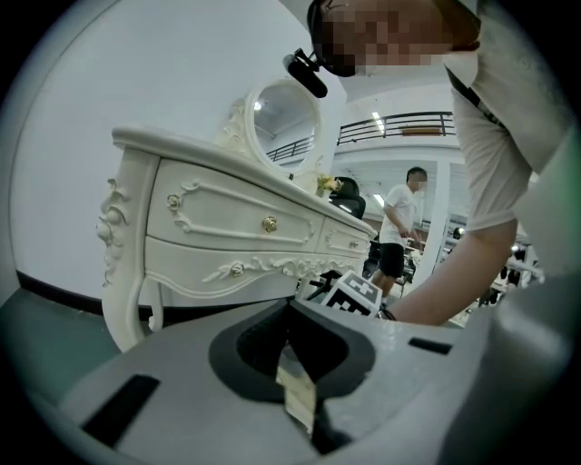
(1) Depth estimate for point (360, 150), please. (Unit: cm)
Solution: About 257.7 centimetres.
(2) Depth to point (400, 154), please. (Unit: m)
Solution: About 1.937 metres.
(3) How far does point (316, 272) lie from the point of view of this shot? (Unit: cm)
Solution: About 42.9 centimetres.
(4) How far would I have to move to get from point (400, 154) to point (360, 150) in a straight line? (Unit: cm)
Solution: About 89.3 centimetres.
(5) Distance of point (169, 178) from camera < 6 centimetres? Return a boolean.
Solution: False
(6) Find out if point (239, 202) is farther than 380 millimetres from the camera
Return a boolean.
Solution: False
